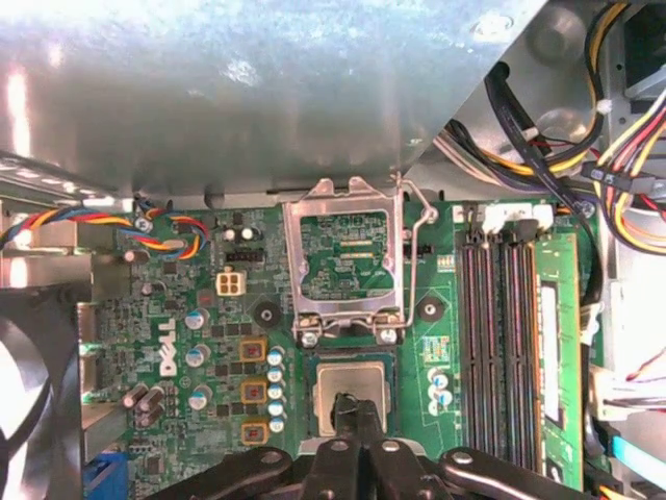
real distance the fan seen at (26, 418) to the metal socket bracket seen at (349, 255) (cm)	13.3
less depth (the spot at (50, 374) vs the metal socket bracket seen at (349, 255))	spot at (50, 374)
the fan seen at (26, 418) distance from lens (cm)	12.9
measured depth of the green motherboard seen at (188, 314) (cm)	18.5
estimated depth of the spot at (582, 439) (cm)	15.7
